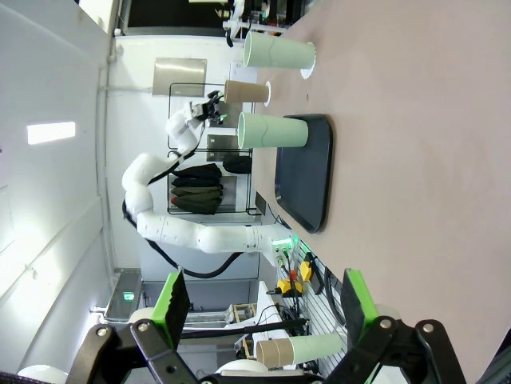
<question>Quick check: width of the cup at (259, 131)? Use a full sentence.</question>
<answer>To fit around the cup at (259, 131), the fingers should spread 6.9 centimeters.</answer>
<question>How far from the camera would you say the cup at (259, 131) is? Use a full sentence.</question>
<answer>The cup at (259, 131) sits 63.5 centimeters from the camera.</answer>
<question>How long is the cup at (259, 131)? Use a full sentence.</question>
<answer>Taking its longest dimension, the cup at (259, 131) measures about 17.1 centimeters.</answer>
